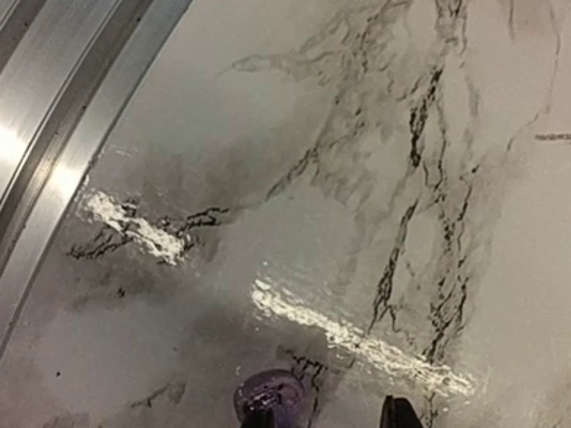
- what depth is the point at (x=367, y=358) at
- about 5.2 inches
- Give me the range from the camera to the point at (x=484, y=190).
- about 5.4 inches
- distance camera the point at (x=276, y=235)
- about 5.1 inches
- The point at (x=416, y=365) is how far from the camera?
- about 5.2 inches
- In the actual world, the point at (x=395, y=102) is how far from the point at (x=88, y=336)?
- about 4.1 inches
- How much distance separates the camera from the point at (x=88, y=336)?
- about 4.8 inches
